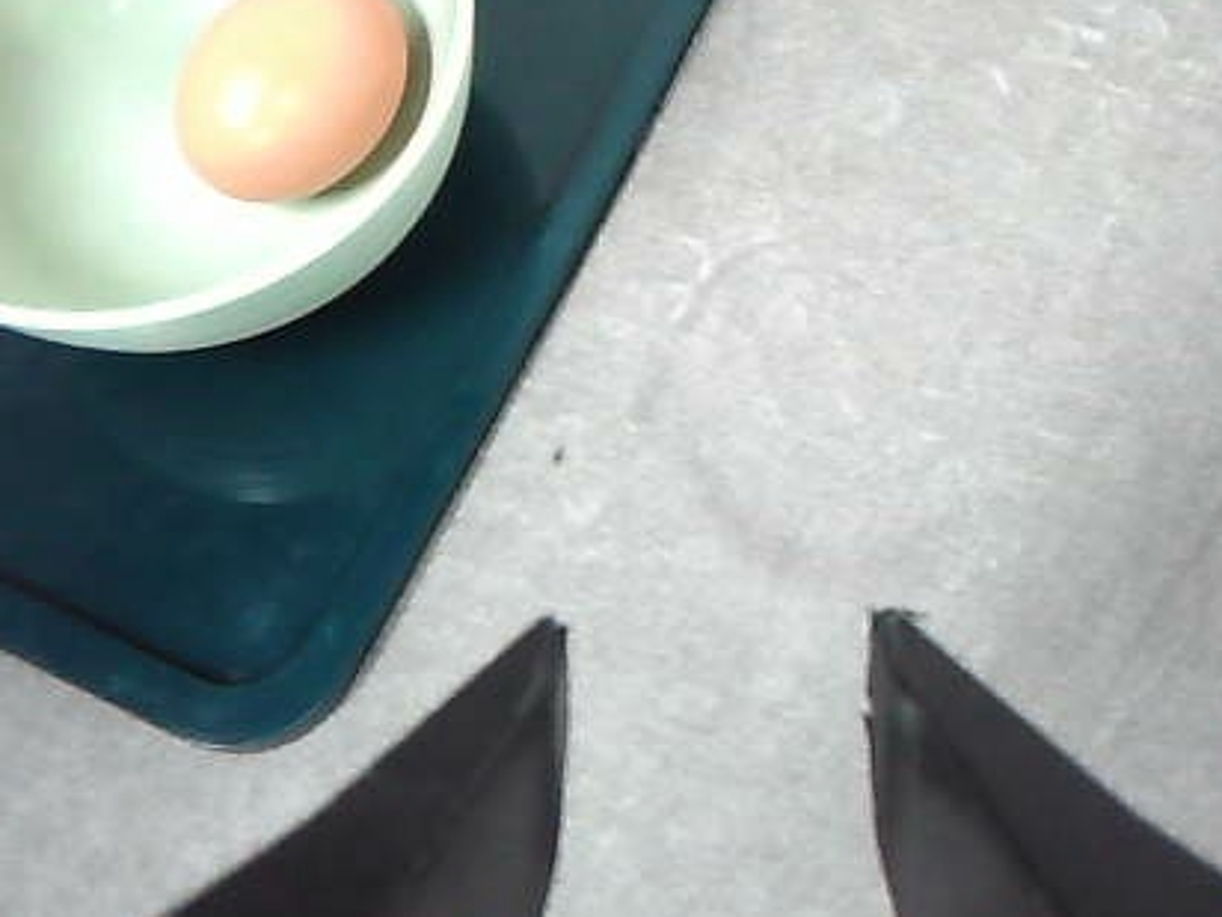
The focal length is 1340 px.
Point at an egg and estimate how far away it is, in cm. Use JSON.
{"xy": [289, 96], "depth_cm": 29.7}
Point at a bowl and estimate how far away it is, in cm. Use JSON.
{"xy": [13, 22], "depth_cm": 31.2}
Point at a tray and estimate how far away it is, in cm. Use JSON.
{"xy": [191, 532], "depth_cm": 29.6}
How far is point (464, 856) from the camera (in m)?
0.086
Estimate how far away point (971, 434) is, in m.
0.303
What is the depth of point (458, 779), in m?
0.092
